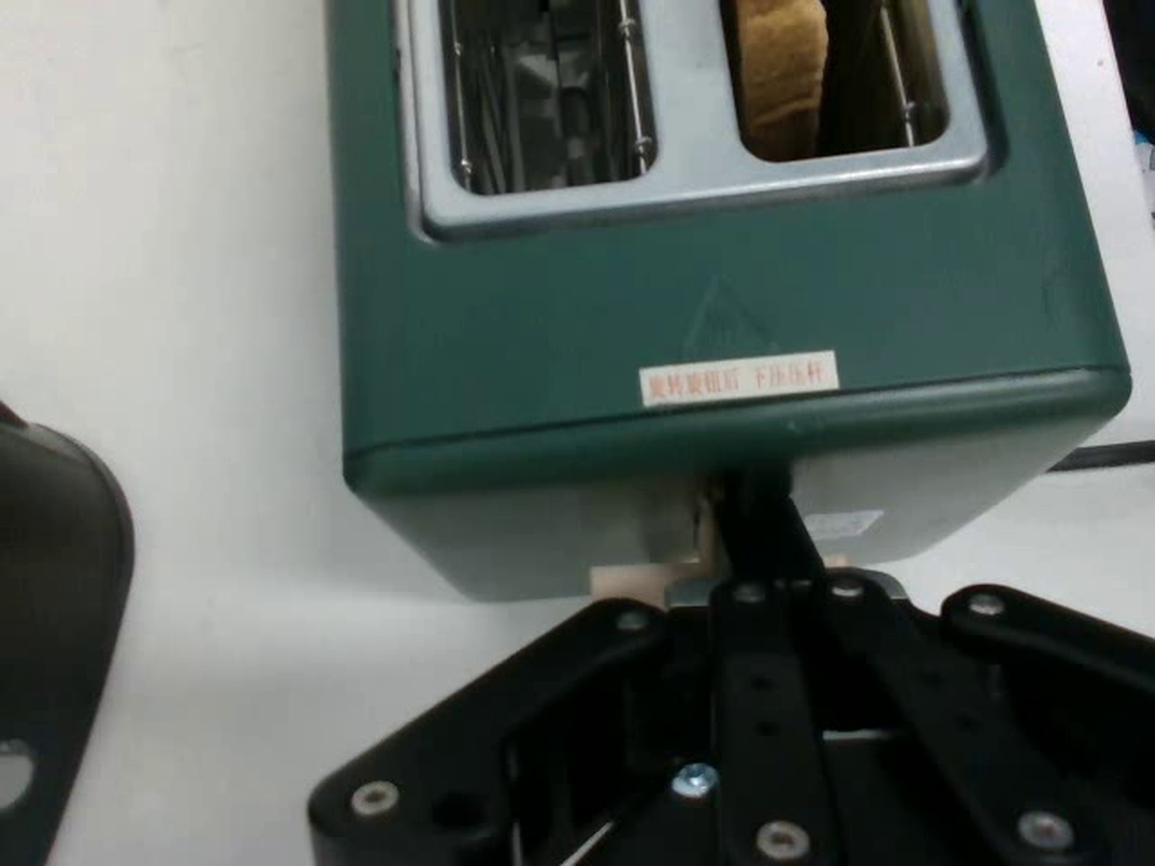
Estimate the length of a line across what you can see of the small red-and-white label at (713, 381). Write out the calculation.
Real size ≈ 2.8 cm
Endpoints: (642, 388), (836, 370)
Size in the image = √((836 - 642)² + (388 - 370)²) = 195 px
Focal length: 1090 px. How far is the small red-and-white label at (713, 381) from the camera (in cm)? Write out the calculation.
Depth = focal length × real size / size in the image = 1090 × 2.8 / 195 = 15.7 cm
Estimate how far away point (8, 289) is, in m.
0.351
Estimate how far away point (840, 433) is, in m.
0.157
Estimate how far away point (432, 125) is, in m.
0.171
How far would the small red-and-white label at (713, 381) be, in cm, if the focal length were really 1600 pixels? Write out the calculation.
Depth = focal length × real size / size in the image = 1600 × 2.8 / 195 = 23.0 cm
